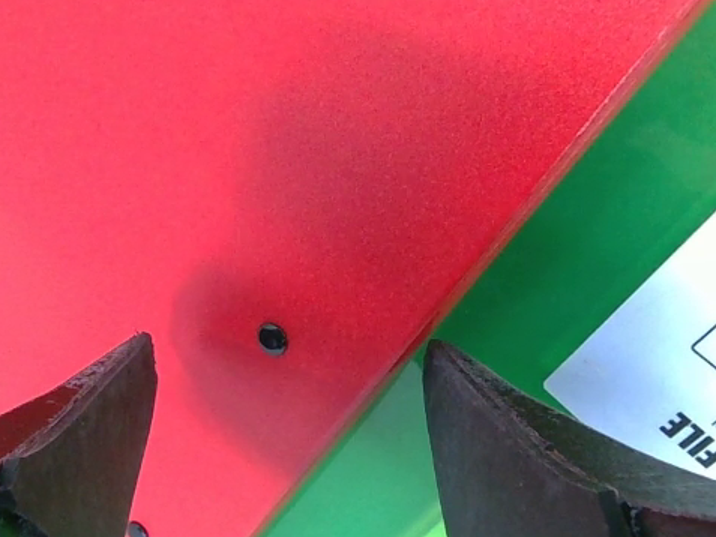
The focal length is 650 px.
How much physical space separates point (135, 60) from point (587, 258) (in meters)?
0.107

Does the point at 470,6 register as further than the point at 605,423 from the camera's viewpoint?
No

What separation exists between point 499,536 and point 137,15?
126mm

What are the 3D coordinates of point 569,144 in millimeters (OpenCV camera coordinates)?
(35, -21, 112)

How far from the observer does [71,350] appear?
0.586 feet

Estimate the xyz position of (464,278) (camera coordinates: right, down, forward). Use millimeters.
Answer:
(20, 2, 126)

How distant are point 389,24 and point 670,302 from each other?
73 millimetres

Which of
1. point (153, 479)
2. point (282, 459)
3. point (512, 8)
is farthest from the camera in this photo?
point (153, 479)

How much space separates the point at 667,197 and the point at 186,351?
111mm

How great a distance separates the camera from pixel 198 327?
15.6 centimetres

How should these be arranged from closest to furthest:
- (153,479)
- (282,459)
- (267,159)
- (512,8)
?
(512,8)
(267,159)
(282,459)
(153,479)

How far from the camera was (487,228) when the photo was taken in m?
0.121

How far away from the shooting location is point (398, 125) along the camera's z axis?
0.402ft

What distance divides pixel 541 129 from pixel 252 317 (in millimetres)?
74

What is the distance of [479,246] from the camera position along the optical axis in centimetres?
12.2

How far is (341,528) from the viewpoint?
0.183 m

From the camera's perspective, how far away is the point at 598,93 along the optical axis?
4.24 inches

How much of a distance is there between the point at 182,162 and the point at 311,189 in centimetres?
3.4

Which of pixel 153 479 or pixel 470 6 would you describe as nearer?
pixel 470 6

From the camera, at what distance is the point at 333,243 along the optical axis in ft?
0.442

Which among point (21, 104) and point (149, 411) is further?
point (21, 104)

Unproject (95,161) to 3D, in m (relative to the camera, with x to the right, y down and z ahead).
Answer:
(-0.065, -0.027, 0.156)

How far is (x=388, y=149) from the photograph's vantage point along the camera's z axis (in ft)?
0.409
